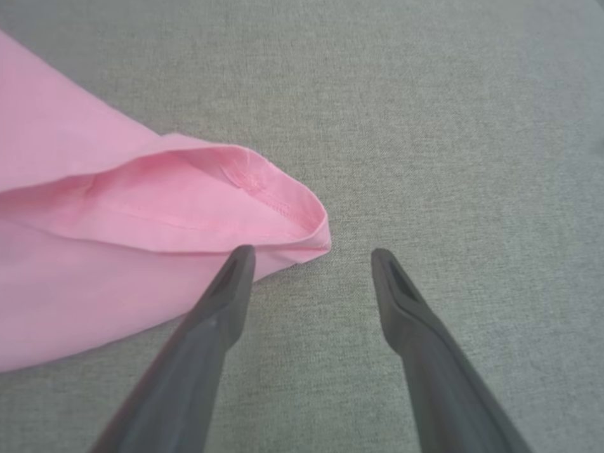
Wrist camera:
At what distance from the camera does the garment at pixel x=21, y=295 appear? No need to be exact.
12 cm.
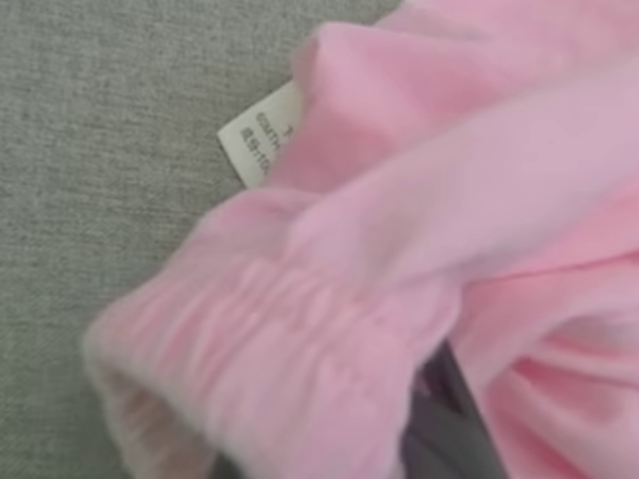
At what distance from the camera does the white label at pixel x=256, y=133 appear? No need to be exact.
17 cm.
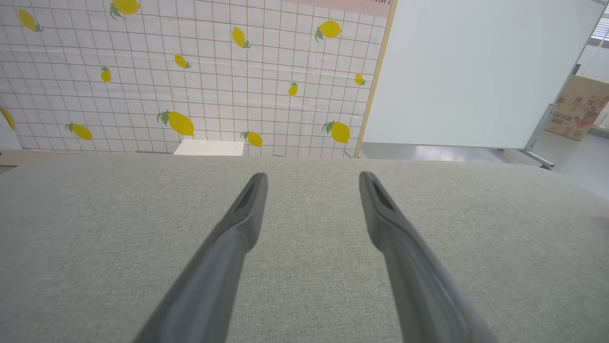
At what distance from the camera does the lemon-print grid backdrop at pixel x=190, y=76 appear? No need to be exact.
74 cm.
